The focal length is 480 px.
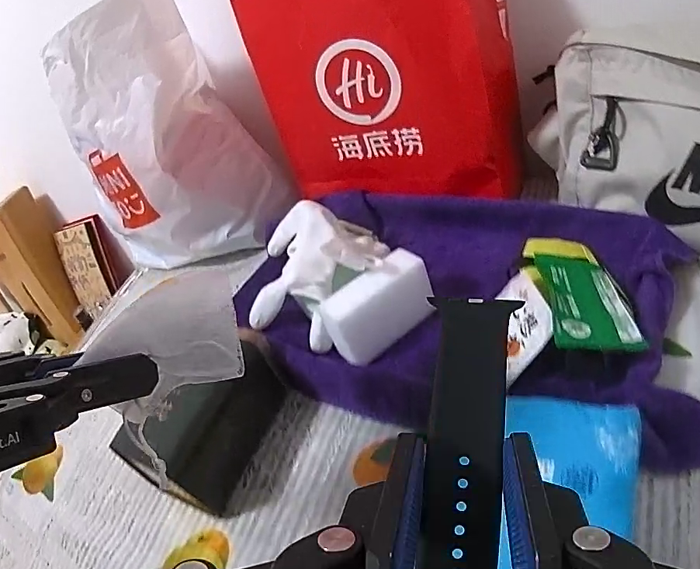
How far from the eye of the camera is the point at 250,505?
0.293 m

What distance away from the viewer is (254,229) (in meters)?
0.524

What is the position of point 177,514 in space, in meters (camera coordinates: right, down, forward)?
(-0.135, 0.160, 0.306)

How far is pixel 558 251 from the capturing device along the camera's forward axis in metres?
0.337

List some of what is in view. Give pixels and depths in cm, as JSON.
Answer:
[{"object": "white charger block", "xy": [376, 303], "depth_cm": 33.2}, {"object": "black watch strap", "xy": [463, 459], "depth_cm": 11.6}]

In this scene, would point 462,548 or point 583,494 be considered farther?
point 583,494

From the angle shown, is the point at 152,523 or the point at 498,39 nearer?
the point at 152,523

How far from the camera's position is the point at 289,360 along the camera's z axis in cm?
33.5

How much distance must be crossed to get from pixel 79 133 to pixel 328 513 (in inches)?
18.02

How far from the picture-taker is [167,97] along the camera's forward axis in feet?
1.413

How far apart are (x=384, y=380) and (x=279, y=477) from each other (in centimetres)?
10.1

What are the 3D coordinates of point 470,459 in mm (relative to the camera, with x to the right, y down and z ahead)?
(30, 46, 116)

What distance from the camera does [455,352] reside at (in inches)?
5.44

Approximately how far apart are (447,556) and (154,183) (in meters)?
0.460

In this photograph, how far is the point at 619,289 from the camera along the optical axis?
11.77 inches

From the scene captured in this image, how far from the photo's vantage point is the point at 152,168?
0.447 m

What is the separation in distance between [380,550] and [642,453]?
21.9cm

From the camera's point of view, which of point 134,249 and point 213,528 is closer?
point 213,528
